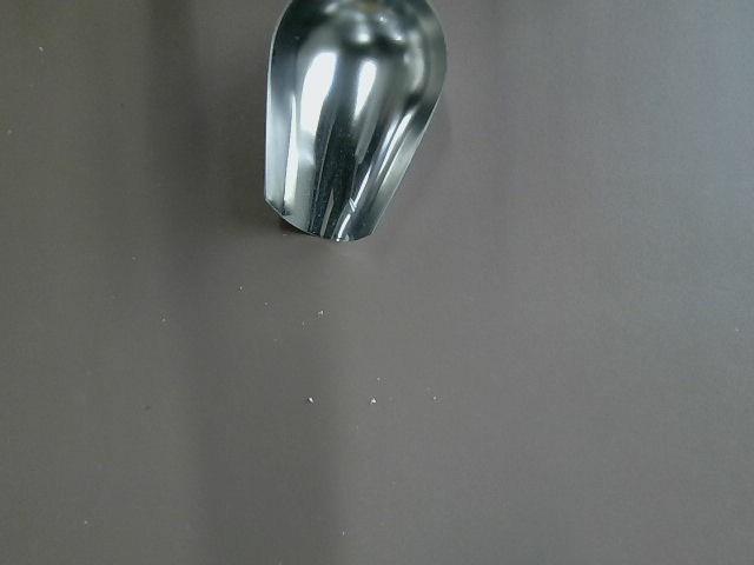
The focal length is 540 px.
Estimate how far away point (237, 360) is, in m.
0.345
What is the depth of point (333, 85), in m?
0.308
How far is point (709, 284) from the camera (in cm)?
32.1
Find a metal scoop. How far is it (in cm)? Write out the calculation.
Pixel: (357, 65)
Edge pixels: (266, 117), (428, 121)
Span in the image = √((428 − 266)² + (121 − 117)²) = 162 px
Physical span ≈ 9.0 cm
Depth = focal length × physical span ÷ span in the image = 540 × 9.0 ÷ 162 = 30.0 cm
